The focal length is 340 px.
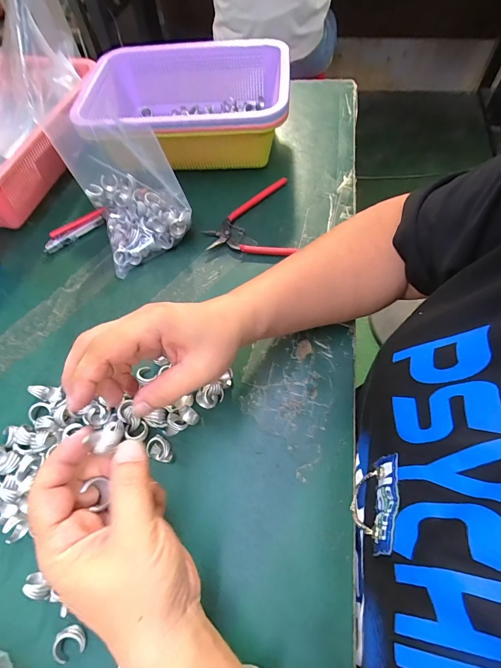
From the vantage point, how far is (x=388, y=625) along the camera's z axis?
157mm

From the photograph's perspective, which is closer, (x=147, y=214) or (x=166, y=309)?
(x=166, y=309)

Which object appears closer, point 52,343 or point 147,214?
point 52,343

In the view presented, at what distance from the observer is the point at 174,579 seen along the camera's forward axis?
0.574 ft

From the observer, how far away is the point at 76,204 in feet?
1.473

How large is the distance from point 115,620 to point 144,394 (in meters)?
0.117

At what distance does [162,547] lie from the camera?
0.582ft

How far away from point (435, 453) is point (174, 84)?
58.1 cm

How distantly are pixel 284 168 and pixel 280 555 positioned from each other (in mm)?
458

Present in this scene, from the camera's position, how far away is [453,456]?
16.8 centimetres

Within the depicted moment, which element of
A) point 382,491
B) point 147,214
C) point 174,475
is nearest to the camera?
point 382,491

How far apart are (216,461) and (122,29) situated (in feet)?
6.242

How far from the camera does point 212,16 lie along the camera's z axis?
3.004 feet

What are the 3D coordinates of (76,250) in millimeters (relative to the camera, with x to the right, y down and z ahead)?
(-213, -102, 417)

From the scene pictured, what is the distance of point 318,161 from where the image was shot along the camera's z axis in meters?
0.475

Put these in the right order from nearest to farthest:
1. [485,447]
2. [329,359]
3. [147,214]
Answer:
[485,447], [329,359], [147,214]

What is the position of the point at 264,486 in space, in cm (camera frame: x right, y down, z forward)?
(1.2, 12.2, 27.4)

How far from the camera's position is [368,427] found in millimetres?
240

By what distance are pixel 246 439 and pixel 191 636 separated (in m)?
0.137

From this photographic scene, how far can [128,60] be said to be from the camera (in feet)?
1.577

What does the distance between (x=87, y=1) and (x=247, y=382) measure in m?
1.591

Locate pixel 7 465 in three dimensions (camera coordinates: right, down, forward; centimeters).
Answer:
(-20.5, 11.0, 28.6)
